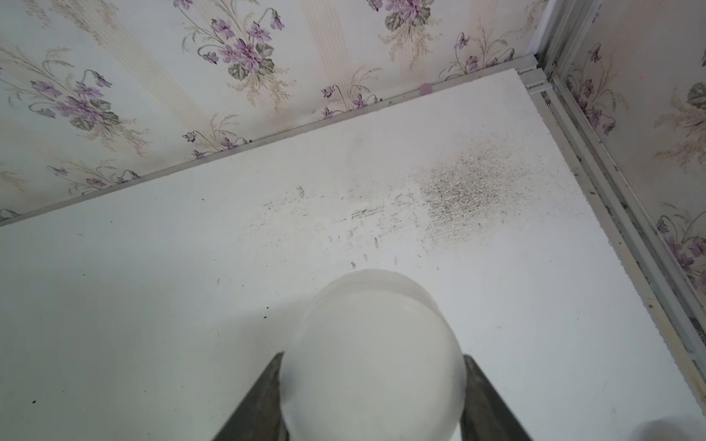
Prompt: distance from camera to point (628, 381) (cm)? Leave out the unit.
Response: 26.6

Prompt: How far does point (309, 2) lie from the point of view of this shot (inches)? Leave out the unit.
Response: 13.9

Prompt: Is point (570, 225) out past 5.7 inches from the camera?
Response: Yes

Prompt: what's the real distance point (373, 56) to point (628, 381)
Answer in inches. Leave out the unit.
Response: 18.4

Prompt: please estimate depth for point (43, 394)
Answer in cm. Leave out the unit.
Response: 41.3

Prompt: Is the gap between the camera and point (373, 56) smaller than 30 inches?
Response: Yes

